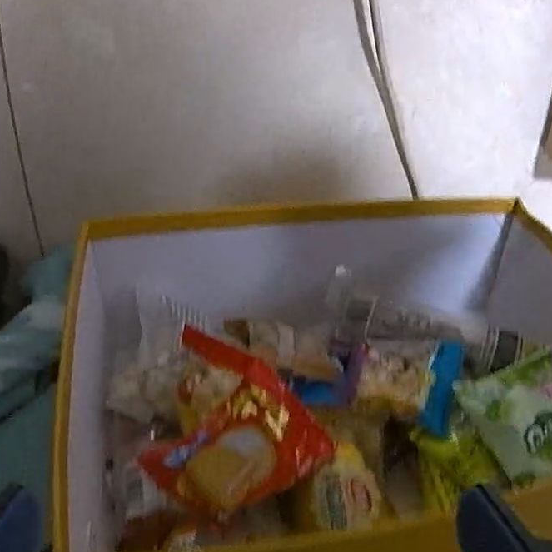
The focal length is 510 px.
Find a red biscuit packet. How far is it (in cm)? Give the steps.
Position in the image: (258, 444)
Opposite edges: (203, 513), (270, 365)
Size in pixels = √((270 - 203)² + (513 - 365)²) = 162 px
True size ≈ 8.2 cm
Depth = focal length · true size / size in pixels = 510 · 8.2 / 162 = 25.8 cm
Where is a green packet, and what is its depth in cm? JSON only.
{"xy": [531, 433], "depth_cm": 25.5}
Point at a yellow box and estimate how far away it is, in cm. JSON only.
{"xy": [462, 256], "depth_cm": 37.4}
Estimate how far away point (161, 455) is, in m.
0.25
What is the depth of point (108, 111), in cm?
34.5
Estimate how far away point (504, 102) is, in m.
0.38
